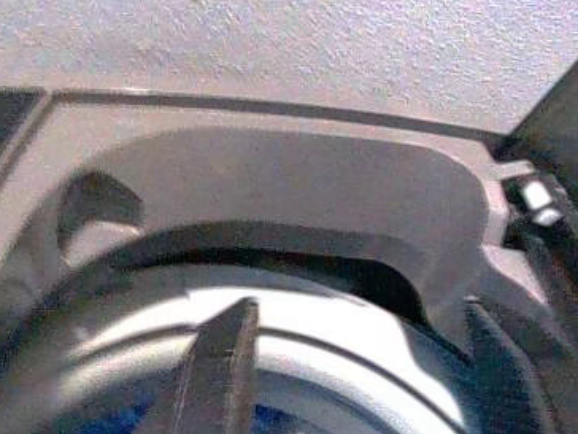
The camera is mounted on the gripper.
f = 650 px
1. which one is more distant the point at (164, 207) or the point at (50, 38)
The point at (50, 38) is further away.
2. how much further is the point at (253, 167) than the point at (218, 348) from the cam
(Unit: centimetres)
Around 26.0 cm deeper.
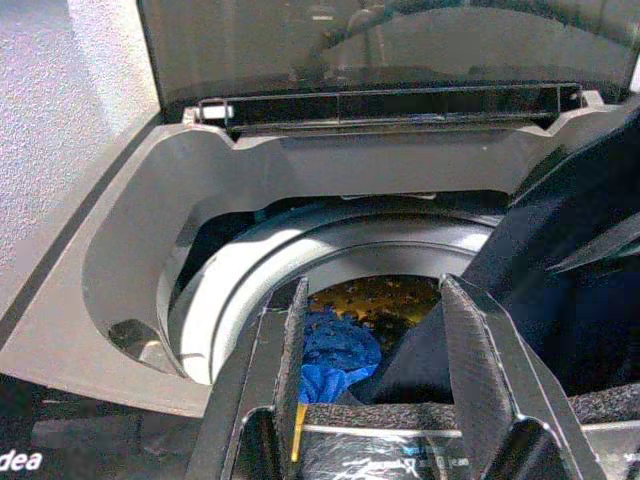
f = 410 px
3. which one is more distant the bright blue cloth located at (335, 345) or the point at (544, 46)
The bright blue cloth located at (335, 345) is further away.
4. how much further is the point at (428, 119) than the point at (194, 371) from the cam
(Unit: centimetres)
Around 6.6 cm deeper.
